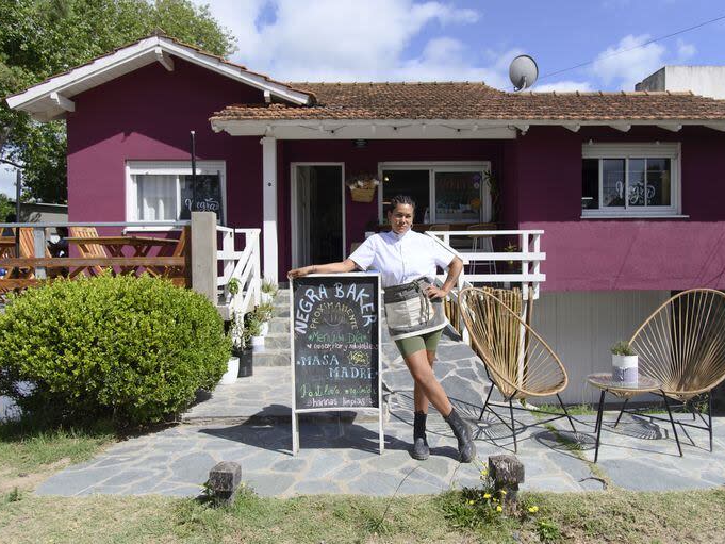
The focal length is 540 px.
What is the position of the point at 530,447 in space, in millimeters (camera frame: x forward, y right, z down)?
(4363, 1364, 1423)

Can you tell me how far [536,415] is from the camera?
536cm

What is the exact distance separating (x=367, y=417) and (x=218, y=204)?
623 centimetres

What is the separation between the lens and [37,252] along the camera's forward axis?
6503 mm

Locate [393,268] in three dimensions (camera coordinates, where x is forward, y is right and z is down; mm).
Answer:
(3956, 227, -23)

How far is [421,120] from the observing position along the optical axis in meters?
8.68

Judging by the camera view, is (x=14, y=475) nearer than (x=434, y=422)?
Yes

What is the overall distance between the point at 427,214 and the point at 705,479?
7493mm

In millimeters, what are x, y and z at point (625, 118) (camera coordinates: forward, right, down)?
(8616, 4229, -2465)

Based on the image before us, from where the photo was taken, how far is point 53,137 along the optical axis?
2125 centimetres

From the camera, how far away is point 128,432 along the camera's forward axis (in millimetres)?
4909

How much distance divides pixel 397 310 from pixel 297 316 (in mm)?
866

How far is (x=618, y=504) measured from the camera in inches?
132

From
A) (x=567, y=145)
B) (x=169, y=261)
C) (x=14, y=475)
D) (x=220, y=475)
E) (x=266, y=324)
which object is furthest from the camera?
(x=567, y=145)

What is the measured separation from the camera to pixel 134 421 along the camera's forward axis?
4.95m

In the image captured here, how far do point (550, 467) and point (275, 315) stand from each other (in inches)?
202

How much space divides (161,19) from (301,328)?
24.8 m

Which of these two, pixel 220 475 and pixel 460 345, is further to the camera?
pixel 460 345

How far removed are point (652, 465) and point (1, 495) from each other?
15.0 ft

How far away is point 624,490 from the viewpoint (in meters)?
3.56

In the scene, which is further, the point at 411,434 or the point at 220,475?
the point at 411,434

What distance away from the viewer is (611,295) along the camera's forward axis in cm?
1091

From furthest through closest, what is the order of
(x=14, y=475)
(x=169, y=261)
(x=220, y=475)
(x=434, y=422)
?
1. (x=169, y=261)
2. (x=434, y=422)
3. (x=14, y=475)
4. (x=220, y=475)
